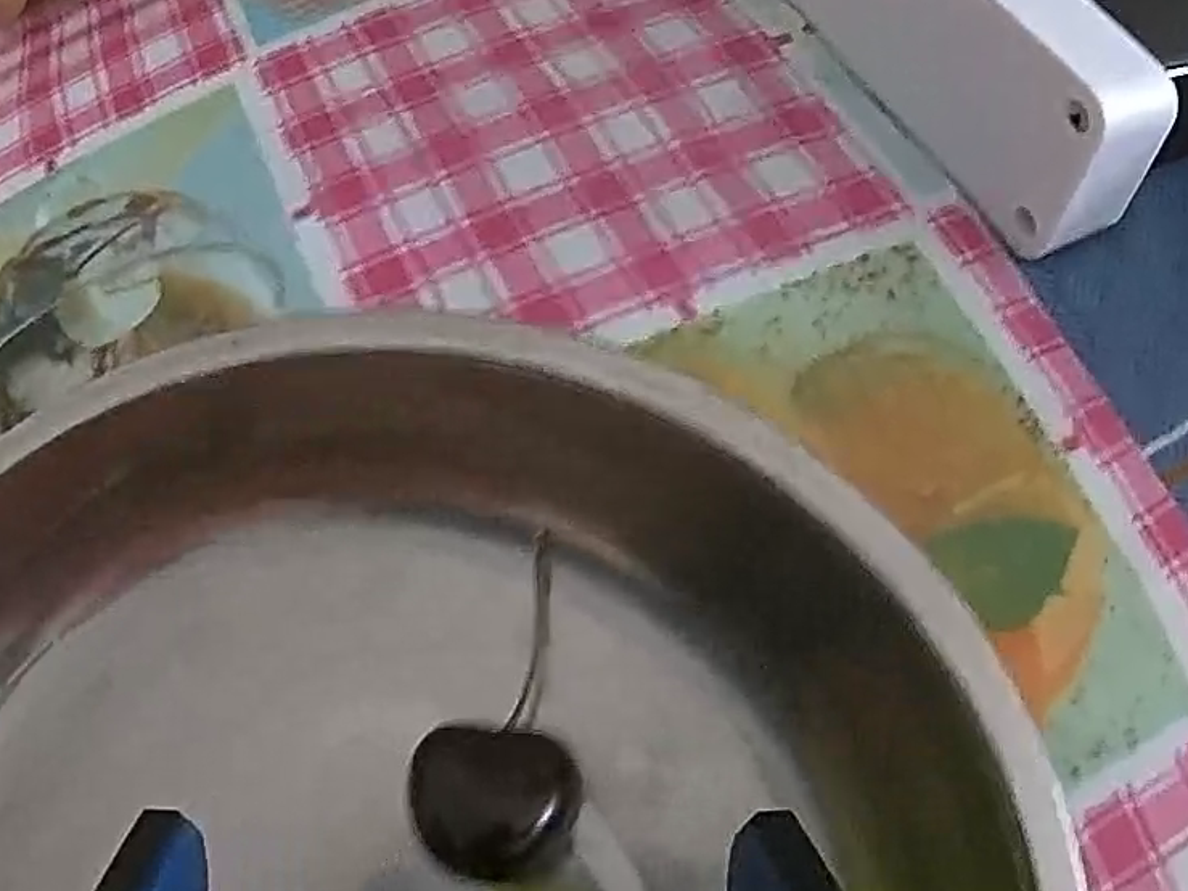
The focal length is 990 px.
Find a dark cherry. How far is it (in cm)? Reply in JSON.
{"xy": [495, 793], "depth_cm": 14.7}
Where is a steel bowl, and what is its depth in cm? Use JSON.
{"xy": [209, 591], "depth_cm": 18.6}
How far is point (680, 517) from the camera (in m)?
0.16
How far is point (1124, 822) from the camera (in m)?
0.14
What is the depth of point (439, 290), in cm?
20.4
